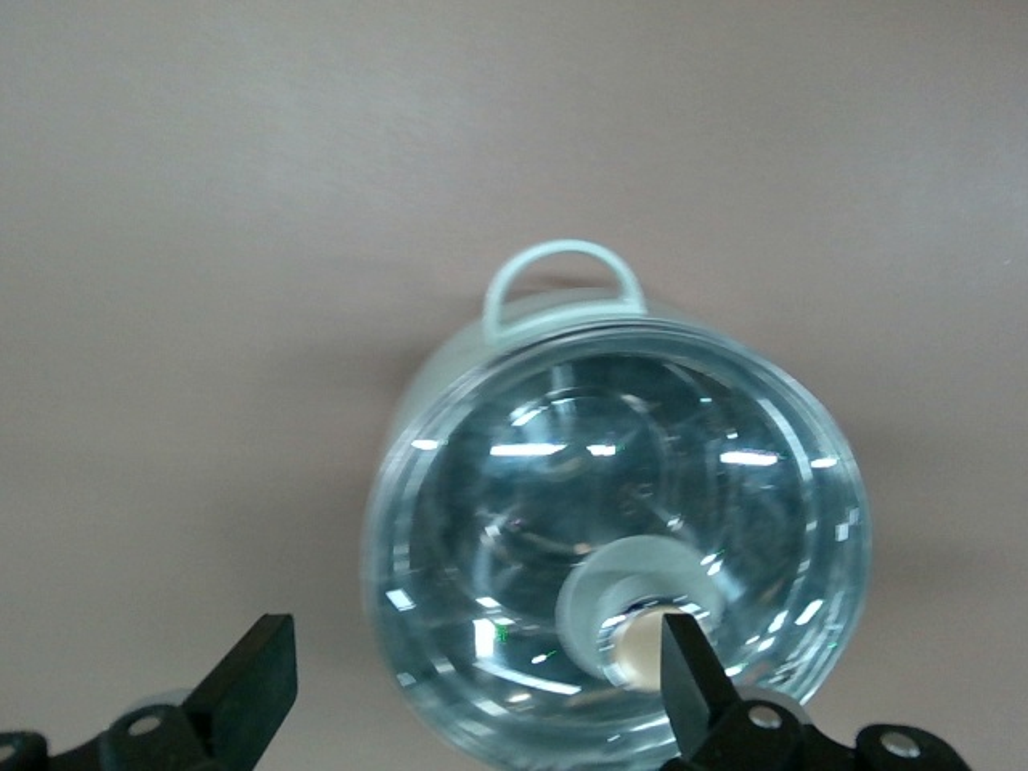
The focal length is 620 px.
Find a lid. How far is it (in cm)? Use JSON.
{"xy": [627, 469], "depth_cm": 40.1}
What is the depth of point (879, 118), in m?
0.39
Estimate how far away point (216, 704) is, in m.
0.11
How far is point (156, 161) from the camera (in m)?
0.36
